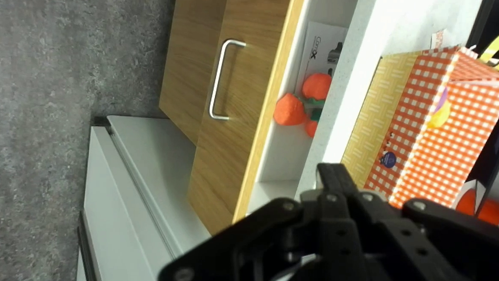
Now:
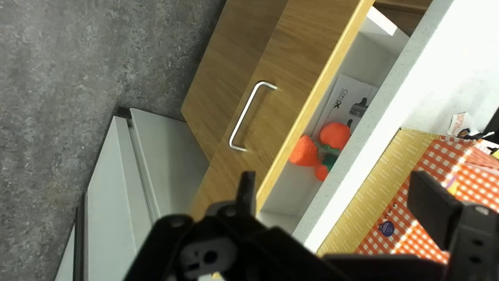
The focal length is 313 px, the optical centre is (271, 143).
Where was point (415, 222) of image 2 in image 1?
[415, 145]
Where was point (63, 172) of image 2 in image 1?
[55, 196]
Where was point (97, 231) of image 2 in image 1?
[102, 243]
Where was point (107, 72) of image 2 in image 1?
[73, 83]
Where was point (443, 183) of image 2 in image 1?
[435, 97]
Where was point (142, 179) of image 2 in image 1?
[134, 181]
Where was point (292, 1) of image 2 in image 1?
out of view
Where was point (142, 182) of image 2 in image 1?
[135, 183]
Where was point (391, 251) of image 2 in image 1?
[397, 181]
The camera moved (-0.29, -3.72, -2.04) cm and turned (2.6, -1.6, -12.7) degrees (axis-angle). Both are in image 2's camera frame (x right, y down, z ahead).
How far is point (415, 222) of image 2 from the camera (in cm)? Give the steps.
In image 1: (415, 145)
Lens distortion: small
With the camera's turn undone = (415, 145) rotated by (-2.6, 1.6, 12.7) degrees = (421, 192)
Disparity in y = 192 - 222 = -30 px
Pixels from centre = 192 - 143 = 49 px
Depth = (focal length * move down - pixels from centre * move ahead) / disparity = (313 * (-3.72) - 49 * (-2.04)) / (-30) = (-1164.36 - (-99.96)) / (-30) = -1064.4 / (-30) = 35.5 cm
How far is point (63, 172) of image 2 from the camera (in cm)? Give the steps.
In image 1: (55, 196)
Lens distortion: small
With the camera's turn undone = (55, 196) rotated by (-2.6, 1.6, 12.7) degrees = (59, 162)
Disparity in y = 162 - 172 = -10 px
Pixels from centre = 162 - 143 = 19 px
Depth = (focal length * move down - pixels from centre * move ahead) / disparity = (313 * (-3.72) - 19 * (-2.04)) / (-10) = (-1164.36 - (-38.76)) / (-10) = -1125.6 / (-10) = 112.6 cm
